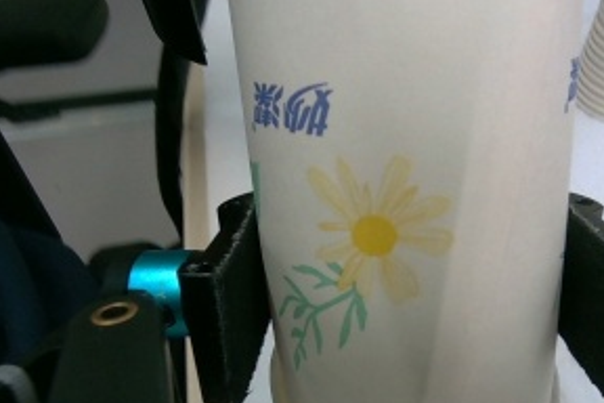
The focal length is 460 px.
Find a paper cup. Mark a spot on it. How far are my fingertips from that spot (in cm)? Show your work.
Where the fingertips would meet: at (404, 273), depth ~ 11.2 cm
Paper cup: at (410, 91), depth ~ 6.6 cm
Ahead = object depth - fingertip depth = 6.6 - 11.2 = -4.6 cm
Right of the fingertips ~ -0.3 cm
Down from the fingertips ~ -2.9 cm
Straight-line distance = sqrt(ahead**2 + right**2 + down**2) = sqrt((-4.6)**2 + (-0.3)**2 + (-2.9)**2) = 5.4 cm
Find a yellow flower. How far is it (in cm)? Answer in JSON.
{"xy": [382, 221], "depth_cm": 7.3}
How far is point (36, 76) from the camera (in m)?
1.340
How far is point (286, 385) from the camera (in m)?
0.094
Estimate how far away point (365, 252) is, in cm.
7.5
